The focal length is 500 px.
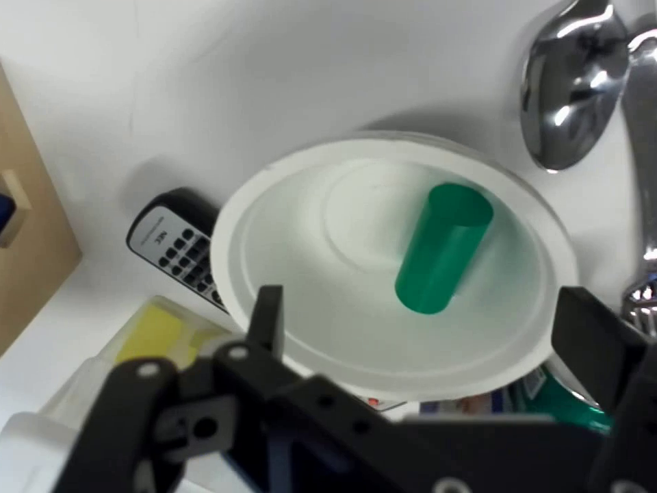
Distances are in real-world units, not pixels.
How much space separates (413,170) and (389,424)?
168 mm

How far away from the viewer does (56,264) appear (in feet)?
0.988

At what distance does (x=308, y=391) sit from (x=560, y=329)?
0.097m

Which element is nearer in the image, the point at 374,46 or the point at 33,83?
the point at 374,46

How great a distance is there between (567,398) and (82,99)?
28.6cm

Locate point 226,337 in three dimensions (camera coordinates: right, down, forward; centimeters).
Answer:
(-7.0, 6.3, 34.3)

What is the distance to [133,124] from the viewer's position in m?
0.256

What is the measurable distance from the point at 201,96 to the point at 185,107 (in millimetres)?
12

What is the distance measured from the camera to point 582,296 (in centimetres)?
14.6

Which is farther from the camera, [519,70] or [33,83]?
[33,83]

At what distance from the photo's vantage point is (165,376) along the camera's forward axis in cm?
10.5

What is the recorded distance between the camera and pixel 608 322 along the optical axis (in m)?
0.133

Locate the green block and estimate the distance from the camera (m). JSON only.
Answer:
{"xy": [443, 249], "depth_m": 0.233}

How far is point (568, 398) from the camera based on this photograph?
25.2 centimetres

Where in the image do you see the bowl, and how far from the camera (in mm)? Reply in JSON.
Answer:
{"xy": [326, 308], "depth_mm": 280}

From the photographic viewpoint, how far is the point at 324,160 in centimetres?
18.2

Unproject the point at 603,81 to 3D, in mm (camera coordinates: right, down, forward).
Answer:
(102, -61, 187)

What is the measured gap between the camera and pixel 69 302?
37.0 cm

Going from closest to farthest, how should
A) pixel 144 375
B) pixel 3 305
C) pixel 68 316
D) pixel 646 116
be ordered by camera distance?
pixel 144 375 → pixel 646 116 → pixel 3 305 → pixel 68 316
